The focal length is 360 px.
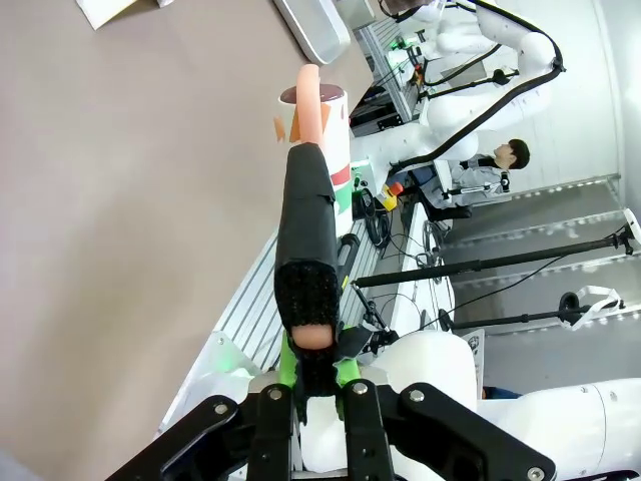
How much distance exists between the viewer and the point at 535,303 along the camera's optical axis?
2.97 metres

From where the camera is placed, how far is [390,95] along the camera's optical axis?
201.2cm

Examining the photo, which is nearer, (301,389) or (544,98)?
(301,389)

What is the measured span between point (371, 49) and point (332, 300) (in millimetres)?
2148

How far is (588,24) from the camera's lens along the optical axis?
2288 mm

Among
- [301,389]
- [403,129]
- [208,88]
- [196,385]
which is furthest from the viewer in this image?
[403,129]

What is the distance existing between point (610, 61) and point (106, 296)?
4203 millimetres

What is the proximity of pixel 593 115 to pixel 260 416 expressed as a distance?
431.3cm

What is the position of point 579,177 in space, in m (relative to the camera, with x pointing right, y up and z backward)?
(3.005, 0.960, -3.533)

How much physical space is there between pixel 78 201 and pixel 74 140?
0.06 m

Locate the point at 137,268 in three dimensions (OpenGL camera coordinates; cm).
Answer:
(-18.6, -1.0, -32.1)

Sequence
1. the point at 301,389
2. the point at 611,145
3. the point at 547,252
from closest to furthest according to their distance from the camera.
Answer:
1. the point at 301,389
2. the point at 547,252
3. the point at 611,145

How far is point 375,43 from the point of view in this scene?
1840 mm

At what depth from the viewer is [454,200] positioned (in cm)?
253.6

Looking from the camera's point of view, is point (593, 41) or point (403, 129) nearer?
point (403, 129)

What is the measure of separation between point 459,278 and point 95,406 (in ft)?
12.47

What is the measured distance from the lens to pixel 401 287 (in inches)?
41.16

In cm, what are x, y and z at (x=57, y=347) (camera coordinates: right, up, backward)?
(-22.6, -7.4, -23.6)

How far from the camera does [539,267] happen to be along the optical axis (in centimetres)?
320.8

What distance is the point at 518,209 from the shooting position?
12.824 feet

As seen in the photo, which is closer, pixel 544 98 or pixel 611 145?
pixel 544 98

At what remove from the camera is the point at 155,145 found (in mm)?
353

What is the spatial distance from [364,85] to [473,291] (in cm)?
302.7
